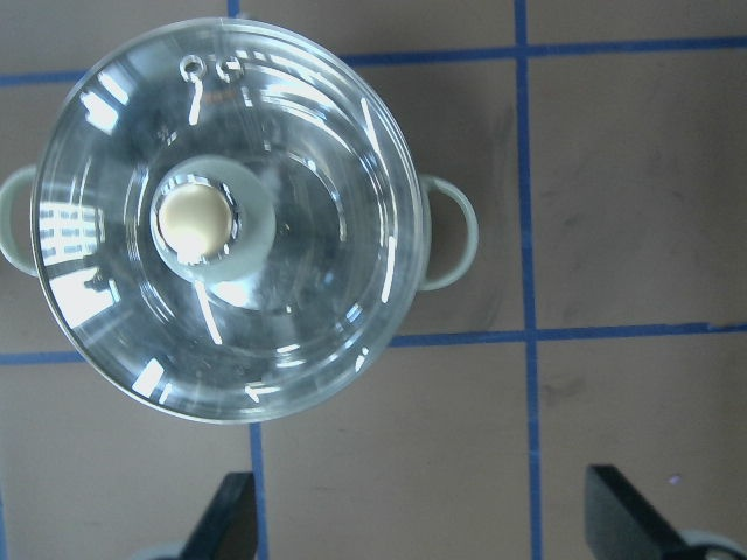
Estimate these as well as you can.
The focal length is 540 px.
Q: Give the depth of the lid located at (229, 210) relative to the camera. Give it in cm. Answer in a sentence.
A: The range from the camera to the lid located at (229, 210) is 29.5 cm.
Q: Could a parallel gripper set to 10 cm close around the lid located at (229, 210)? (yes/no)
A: No.
